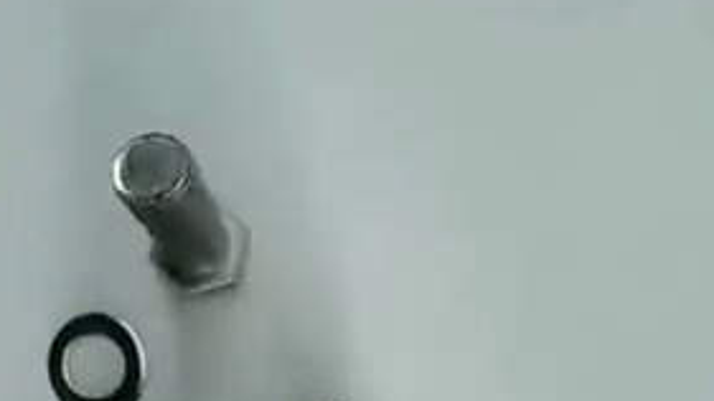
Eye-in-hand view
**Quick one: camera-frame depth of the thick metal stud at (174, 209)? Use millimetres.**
Roughly 122 mm.

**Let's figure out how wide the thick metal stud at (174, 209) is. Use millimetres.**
Roughly 19 mm.

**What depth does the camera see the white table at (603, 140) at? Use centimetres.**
Roughly 19.9 cm.

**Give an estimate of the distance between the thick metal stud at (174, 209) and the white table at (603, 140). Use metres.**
Roughly 0.174 m.

